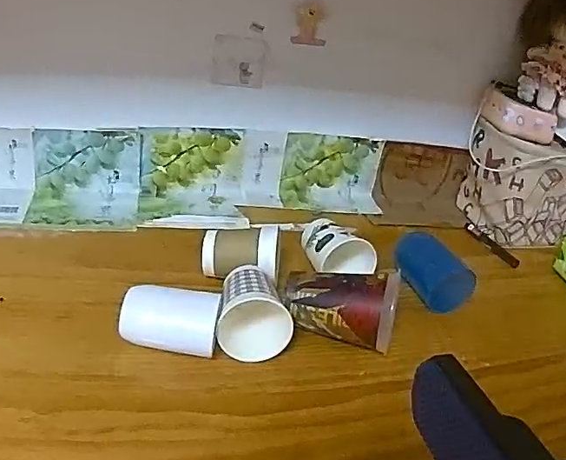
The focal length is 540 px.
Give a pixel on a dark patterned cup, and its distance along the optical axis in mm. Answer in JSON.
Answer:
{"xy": [345, 309], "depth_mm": 511}

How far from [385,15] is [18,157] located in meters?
0.56

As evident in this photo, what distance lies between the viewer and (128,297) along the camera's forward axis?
18.80 inches

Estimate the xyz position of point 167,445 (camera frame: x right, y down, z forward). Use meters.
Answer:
(-0.088, 0.177, 0.403)

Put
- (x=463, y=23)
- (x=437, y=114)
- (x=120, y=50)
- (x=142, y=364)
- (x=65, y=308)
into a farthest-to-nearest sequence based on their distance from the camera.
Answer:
1. (x=437, y=114)
2. (x=463, y=23)
3. (x=120, y=50)
4. (x=65, y=308)
5. (x=142, y=364)

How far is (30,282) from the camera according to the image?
1.777 ft

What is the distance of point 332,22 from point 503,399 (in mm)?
516

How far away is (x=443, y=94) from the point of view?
2.565 feet

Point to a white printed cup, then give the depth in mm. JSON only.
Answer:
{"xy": [338, 245], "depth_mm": 596}

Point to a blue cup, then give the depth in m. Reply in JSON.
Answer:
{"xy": [436, 274], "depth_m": 0.600}

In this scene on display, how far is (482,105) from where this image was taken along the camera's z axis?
78.4 cm

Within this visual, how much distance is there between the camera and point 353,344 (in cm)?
54.8

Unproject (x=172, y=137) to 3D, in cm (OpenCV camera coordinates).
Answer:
(-15.3, -12.9, 72.7)

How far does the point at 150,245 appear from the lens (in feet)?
2.12

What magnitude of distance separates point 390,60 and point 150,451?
60.2 centimetres

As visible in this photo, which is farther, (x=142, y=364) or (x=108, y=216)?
(x=108, y=216)

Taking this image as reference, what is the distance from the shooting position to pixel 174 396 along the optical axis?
449 mm

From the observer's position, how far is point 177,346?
47.4 centimetres

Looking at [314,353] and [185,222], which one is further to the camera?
[185,222]

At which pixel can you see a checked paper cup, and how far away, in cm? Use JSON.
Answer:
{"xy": [253, 315], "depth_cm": 49.2}

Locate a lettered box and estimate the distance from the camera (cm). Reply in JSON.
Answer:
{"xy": [527, 191], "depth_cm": 73.4}

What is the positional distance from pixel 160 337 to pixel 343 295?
0.18 m

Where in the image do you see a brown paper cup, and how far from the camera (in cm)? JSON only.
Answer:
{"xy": [240, 252], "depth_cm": 57.8}
